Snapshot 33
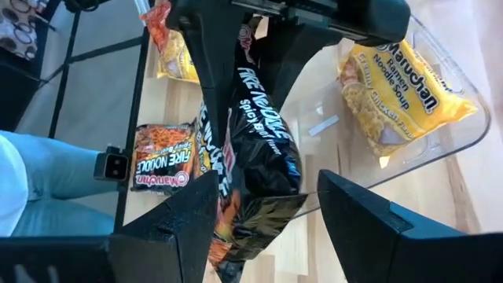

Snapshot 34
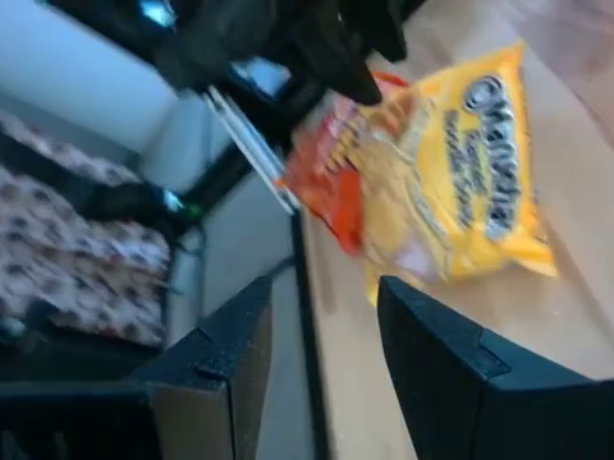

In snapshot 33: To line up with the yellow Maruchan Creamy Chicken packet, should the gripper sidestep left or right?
right

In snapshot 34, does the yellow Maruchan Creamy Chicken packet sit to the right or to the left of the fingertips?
right

